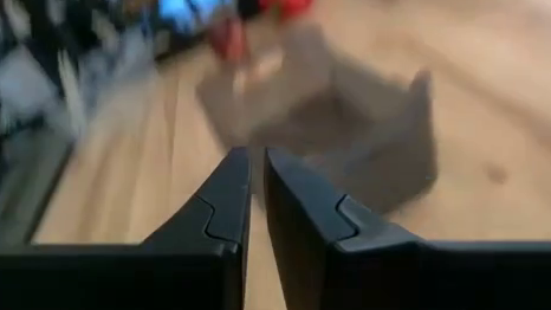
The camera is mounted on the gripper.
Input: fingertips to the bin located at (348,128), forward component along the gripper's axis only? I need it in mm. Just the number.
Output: 204
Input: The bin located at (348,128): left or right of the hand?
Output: right
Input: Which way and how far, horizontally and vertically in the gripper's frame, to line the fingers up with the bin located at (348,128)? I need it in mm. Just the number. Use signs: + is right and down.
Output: 91, 79
